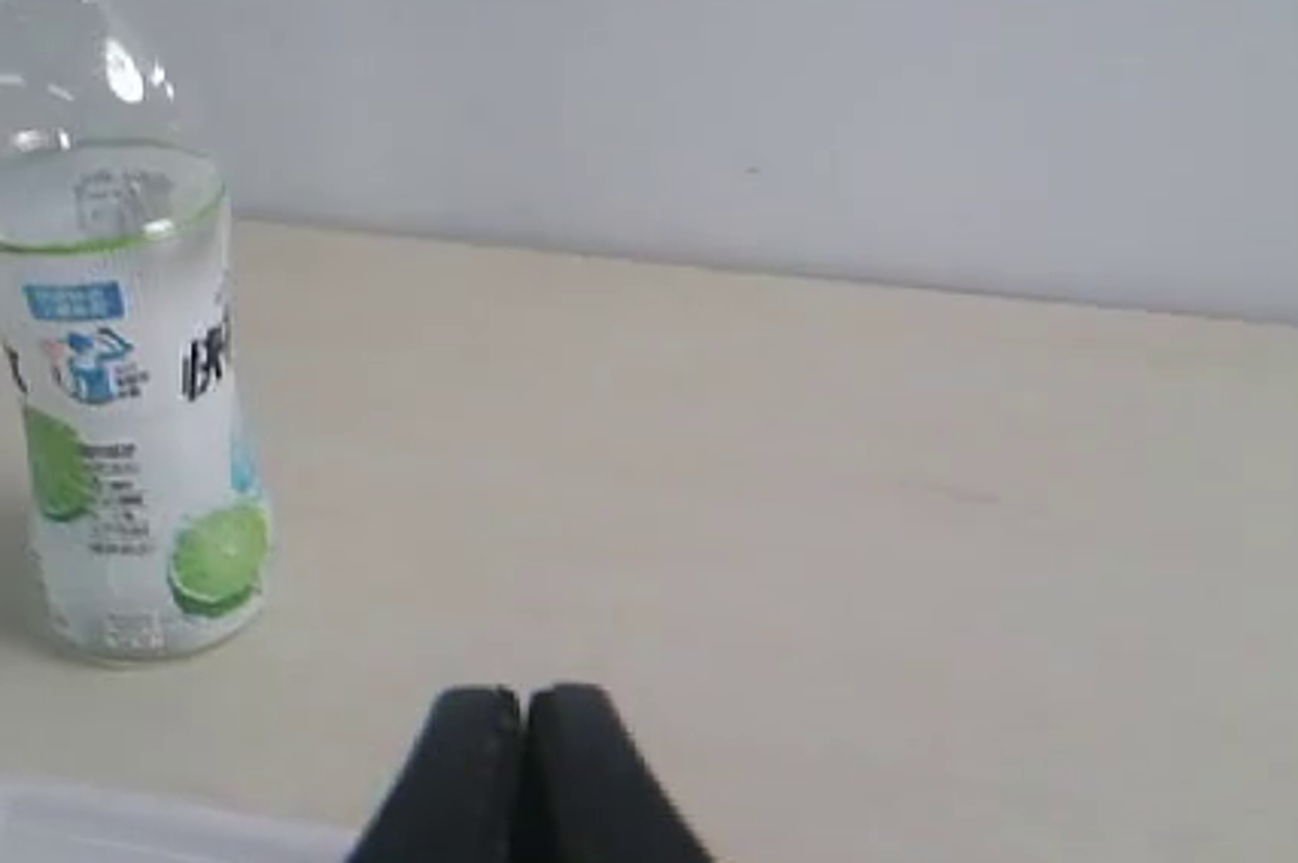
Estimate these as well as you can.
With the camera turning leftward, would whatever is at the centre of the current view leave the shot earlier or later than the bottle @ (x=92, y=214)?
Earlier

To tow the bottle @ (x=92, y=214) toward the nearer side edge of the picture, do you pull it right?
No

